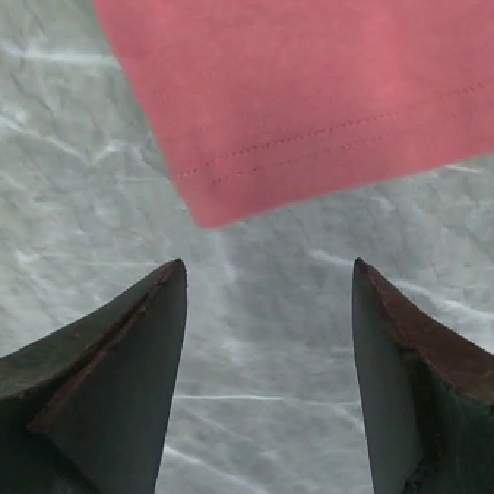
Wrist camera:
Lateral shift needed to align the end effector with the salmon-pink cloth t-shirt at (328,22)?
Right: 15 mm
How far away along the pointing direction is the salmon-pink cloth t-shirt from the gripper fingertips?
Roughly 43 mm
